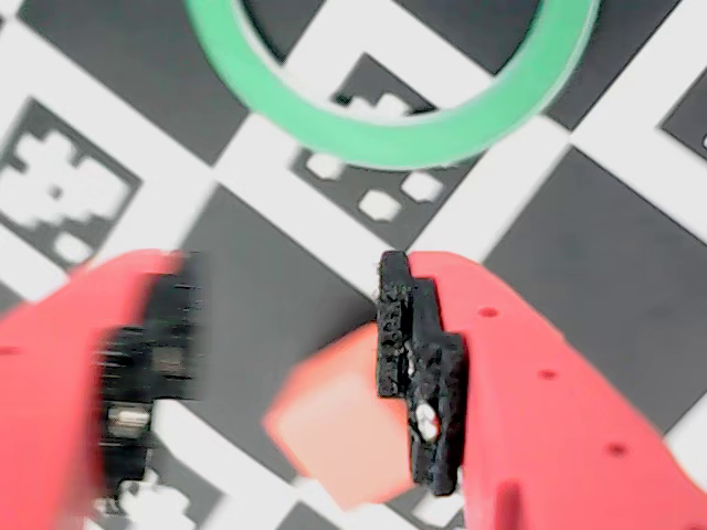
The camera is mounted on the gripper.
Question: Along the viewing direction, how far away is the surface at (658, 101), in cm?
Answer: That's 19.4 cm.

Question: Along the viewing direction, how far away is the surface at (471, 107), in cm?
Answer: That's 20.7 cm.

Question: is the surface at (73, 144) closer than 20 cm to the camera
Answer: nope

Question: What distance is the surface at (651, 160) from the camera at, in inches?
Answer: I'd say 7.8 in.

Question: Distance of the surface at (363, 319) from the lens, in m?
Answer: Close to 0.235 m.

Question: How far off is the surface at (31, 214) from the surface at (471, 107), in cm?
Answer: 16.7 cm

